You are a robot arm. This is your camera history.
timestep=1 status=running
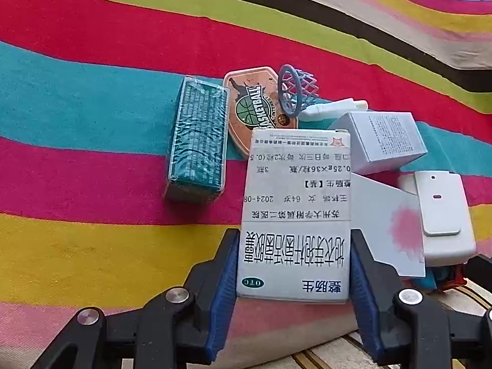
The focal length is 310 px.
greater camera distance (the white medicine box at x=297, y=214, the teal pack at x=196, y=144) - The teal pack
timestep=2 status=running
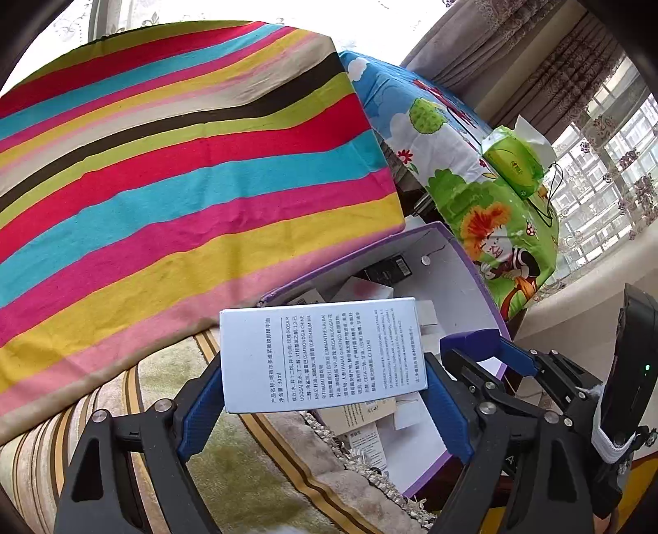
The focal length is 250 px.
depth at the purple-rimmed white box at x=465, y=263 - 0.349 m
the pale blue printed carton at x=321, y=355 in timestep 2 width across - 0.041 m
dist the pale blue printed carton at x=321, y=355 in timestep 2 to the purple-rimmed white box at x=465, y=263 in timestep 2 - 0.341 m
